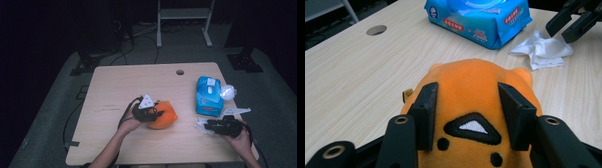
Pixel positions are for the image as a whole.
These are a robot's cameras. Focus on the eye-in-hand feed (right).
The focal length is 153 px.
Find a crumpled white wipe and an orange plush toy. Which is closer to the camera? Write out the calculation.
Crumpled white wipe: at (543, 50), depth: about 24.1 cm
Orange plush toy: at (473, 79), depth: about 9.6 cm
Depths: 9.6 < 24.1
Closer to the camera: orange plush toy
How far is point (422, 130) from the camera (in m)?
0.074
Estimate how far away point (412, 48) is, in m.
0.310
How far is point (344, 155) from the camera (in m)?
0.052
